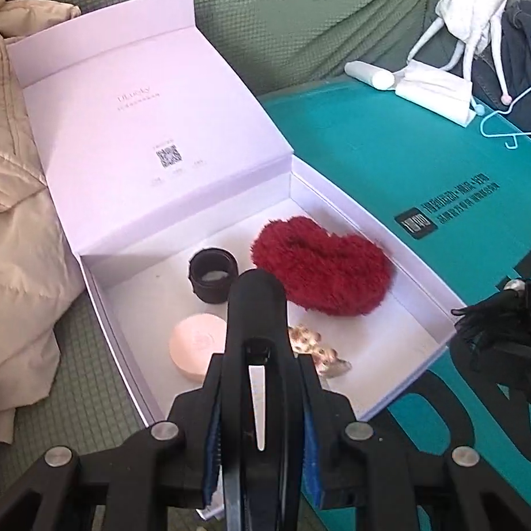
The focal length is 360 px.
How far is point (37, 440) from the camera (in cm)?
26.6
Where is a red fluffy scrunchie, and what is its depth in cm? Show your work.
Pixel: (341, 276)
Opposite edges: (253, 244), (387, 291)
Span in the image = sqrt((387 - 253)^2 + (291 - 244)^2) = 142 px
Actual span: about 12.9 cm
Depth = focal length * actual span / span in the image = 360 * 12.9 / 142 = 32.7 cm
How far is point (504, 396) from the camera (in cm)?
27.5
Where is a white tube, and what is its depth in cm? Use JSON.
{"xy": [367, 74], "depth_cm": 60.9}
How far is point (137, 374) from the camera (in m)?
0.289
